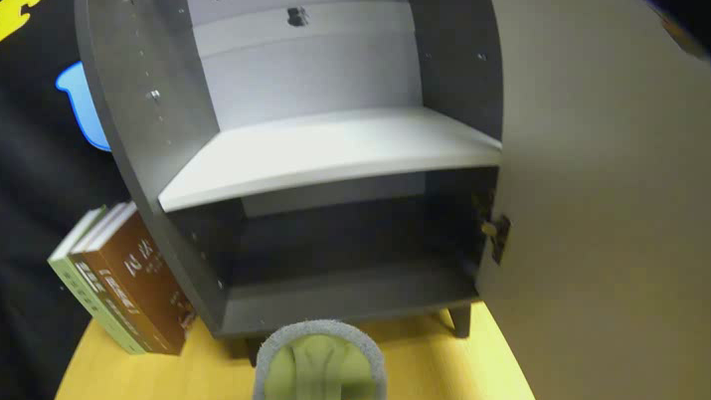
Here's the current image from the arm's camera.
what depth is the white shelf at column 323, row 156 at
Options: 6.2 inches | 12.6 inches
12.6 inches
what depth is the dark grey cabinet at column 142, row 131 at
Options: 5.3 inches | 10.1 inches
10.1 inches
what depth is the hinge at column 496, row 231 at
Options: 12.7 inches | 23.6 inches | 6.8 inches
12.7 inches
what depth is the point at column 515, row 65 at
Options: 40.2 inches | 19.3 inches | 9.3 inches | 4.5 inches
9.3 inches
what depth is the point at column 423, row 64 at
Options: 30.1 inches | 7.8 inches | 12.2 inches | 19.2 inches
19.2 inches
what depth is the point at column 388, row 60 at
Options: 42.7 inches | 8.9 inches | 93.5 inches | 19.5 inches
19.5 inches
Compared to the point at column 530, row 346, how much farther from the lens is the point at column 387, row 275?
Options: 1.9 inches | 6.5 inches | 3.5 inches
6.5 inches
